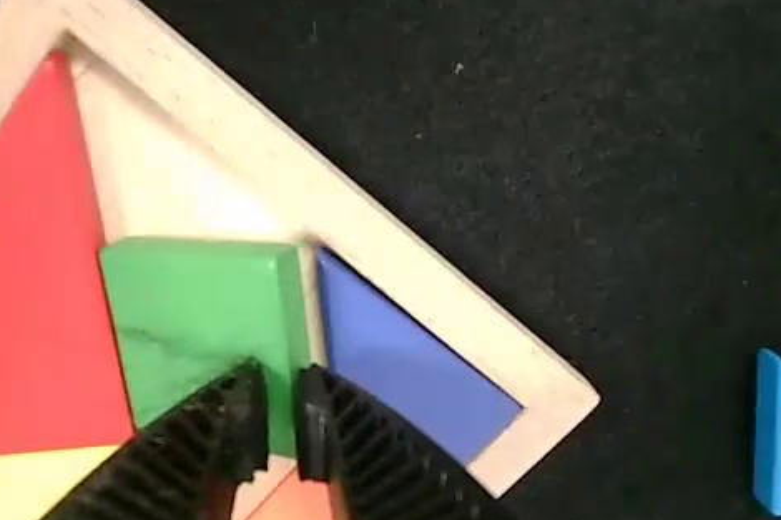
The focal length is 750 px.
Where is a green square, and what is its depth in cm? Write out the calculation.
Position in the image: (195, 304)
Endpoints: (118, 342), (307, 350)
Span in pixels = √((307 − 118)² + (350 − 342)²) = 189 px
Actual span ≈ 3.3 cm
Distance from the camera = focal length × actual span / span in pixels = 750 × 3.3 / 189 = 13.1 cm
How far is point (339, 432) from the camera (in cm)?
11.4
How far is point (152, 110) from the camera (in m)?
0.126
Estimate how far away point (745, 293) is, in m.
0.147
